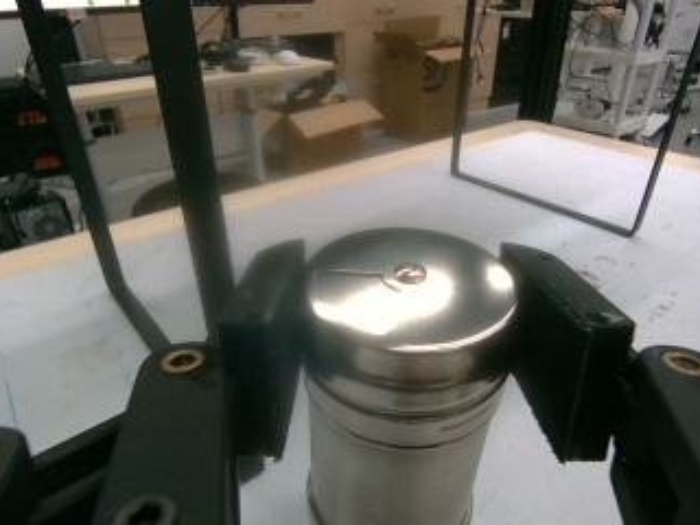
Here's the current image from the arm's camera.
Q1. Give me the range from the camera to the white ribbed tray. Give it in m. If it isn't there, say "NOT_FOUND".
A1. NOT_FOUND

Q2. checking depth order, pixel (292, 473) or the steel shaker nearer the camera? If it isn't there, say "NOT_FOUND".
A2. The steel shaker

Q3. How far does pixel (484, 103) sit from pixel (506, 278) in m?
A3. Around 3.508 m

